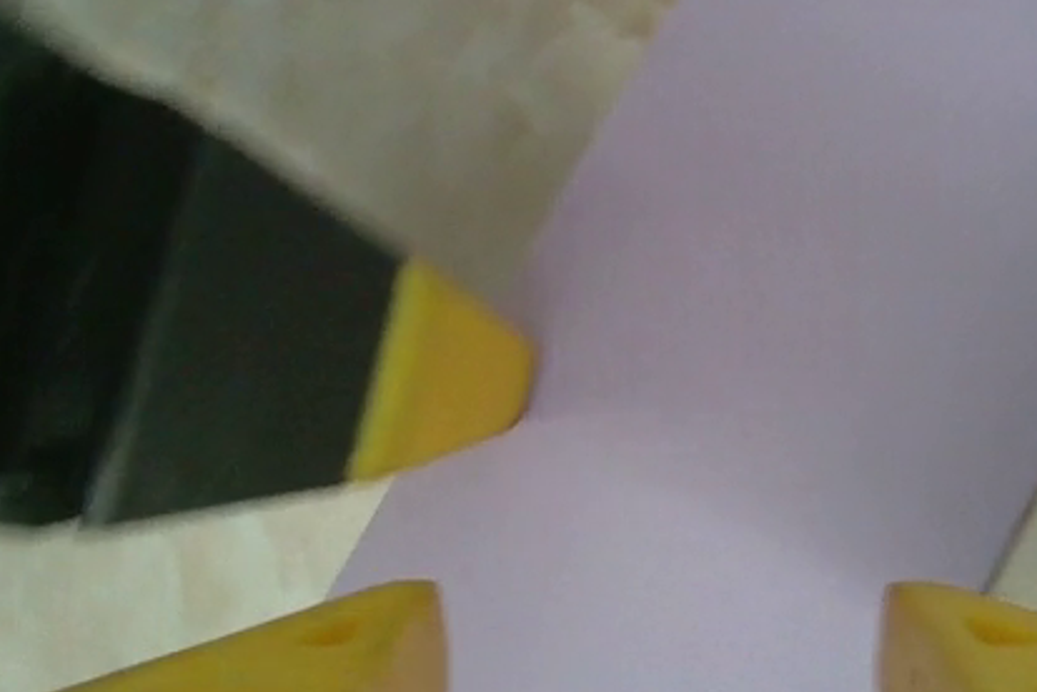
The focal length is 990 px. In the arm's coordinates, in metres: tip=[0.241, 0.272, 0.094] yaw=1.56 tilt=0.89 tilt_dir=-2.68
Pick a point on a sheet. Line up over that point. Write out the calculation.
Sheet: at (910, 201)
Where the gripper would land: (913, 607)
Offset right in the picture ≈ 0.005 m
Offset up in the picture ≈ 0.070 m
Picture right, in the arm's axes = (cos(yaw), sin(yaw)) = (cos(1.56), sin(1.56)) = (0.011, 1.000)
Picture up, in the arm's axes = (-sin(yaw), cos(yaw)) = (-1.000, 0.011)
Move = offset right × picture right + offset up × picture up = 0.005 × (0.011, 1.000) + 0.070 × (-1.000, 0.011) = (-0.070, 0.006) m
Target = tip + move = (0.241, 0.272) + (-0.070, 0.006) = (0.171, 0.278) m
Distance to move = √((-0.070)² + 0.006²) = 0.070 m
Lined up before the move (within 0.02 m)? 0.070 ≥ 0.02, so no
